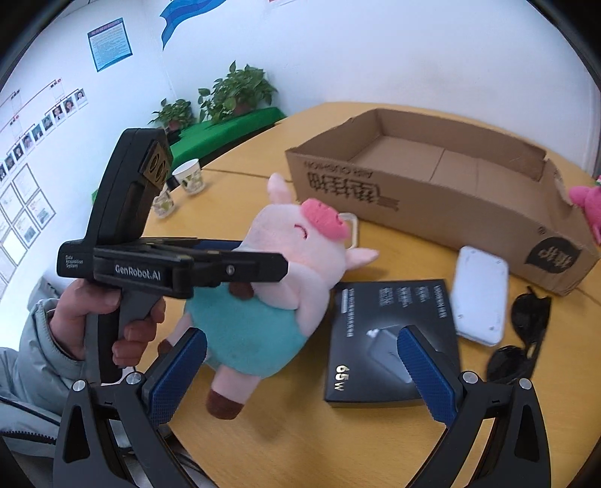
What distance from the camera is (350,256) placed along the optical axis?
8.77 inches

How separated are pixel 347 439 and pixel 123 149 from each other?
0.858 ft

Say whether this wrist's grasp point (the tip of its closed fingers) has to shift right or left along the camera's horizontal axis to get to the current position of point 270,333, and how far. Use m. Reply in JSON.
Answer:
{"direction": "left", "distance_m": 0.022}

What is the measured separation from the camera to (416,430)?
129 mm

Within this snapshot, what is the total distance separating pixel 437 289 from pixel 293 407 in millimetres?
156

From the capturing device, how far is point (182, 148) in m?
0.99

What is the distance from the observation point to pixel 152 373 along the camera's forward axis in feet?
0.22

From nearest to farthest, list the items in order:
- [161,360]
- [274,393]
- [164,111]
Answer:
[161,360] → [274,393] → [164,111]

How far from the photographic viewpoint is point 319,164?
10.94 inches

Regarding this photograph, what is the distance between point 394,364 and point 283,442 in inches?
4.36

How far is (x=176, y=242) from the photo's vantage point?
7.06 inches

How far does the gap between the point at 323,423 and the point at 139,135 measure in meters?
0.25

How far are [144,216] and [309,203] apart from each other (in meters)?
0.13

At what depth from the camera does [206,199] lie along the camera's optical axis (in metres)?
0.47

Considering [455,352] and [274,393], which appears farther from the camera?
[274,393]

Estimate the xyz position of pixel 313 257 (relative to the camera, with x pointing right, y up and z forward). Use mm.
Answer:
(10, 3, 179)

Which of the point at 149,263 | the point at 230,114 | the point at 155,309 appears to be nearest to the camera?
the point at 149,263

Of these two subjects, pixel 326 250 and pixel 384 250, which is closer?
pixel 326 250

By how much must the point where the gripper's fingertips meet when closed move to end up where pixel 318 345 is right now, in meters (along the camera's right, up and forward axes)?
(0.016, -0.042, 0.075)

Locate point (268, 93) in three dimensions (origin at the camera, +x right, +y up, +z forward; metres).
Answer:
(-0.185, 0.964, 1.071)

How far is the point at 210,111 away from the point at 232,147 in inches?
14.84

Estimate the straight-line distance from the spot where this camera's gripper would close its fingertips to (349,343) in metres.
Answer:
0.05

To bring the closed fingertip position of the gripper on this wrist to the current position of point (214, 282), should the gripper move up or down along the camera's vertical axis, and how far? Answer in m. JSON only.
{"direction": "up", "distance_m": 0.025}

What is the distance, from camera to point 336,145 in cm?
38.7

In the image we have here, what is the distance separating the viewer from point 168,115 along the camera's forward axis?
155.3cm

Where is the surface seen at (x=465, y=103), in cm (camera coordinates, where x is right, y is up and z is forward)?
(65.9, 63.2, 58.0)

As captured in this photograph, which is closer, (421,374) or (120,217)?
(421,374)
